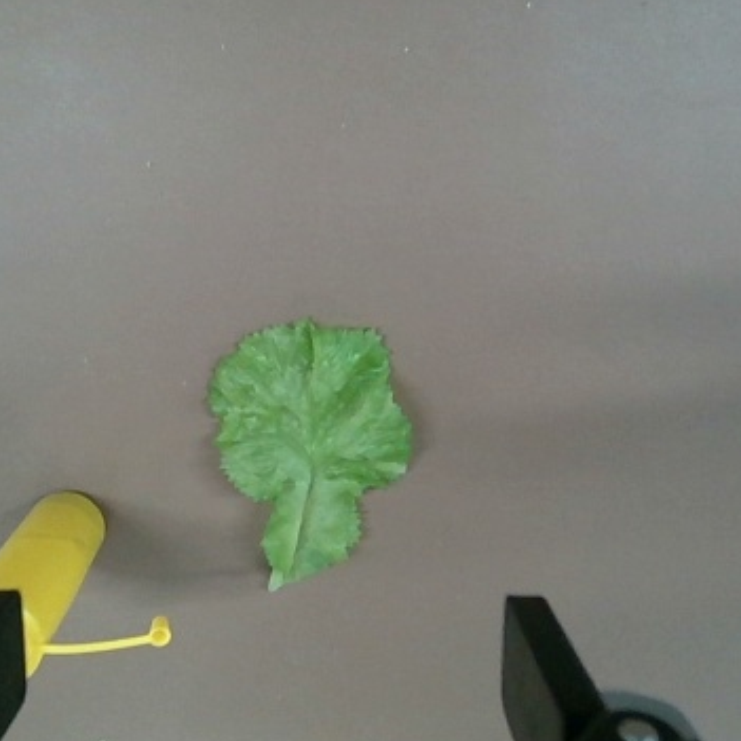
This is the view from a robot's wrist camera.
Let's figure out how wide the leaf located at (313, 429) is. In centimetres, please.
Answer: Maybe 11.2cm.
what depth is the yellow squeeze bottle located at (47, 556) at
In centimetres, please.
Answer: Looks like 42.8cm.
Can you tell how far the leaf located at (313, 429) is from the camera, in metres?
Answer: 0.492m from the camera.
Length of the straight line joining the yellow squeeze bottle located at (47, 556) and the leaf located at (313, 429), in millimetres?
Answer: Estimated: 164mm.
